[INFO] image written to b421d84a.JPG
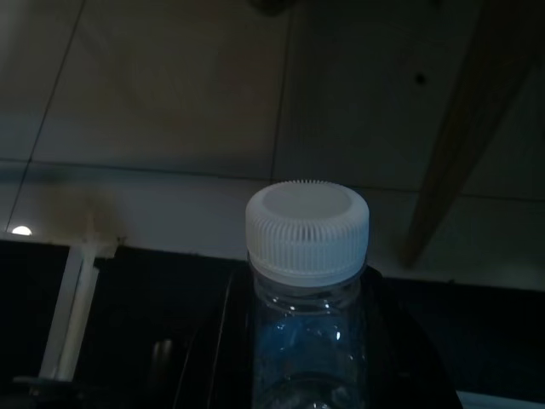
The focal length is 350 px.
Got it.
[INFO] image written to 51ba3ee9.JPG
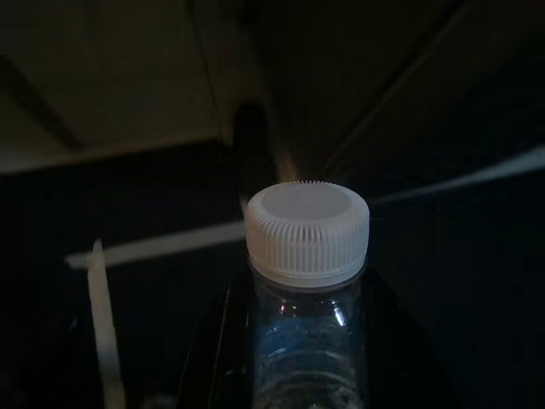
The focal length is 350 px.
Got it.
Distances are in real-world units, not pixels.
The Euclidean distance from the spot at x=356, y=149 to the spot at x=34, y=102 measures 43.4 cm.
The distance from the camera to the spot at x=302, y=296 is 7.6 cm.
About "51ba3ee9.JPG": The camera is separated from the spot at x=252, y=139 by 63.3 cm.
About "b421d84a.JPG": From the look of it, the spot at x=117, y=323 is 55.5 cm from the camera.
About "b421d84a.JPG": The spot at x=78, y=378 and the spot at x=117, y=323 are 9.8 cm apart.
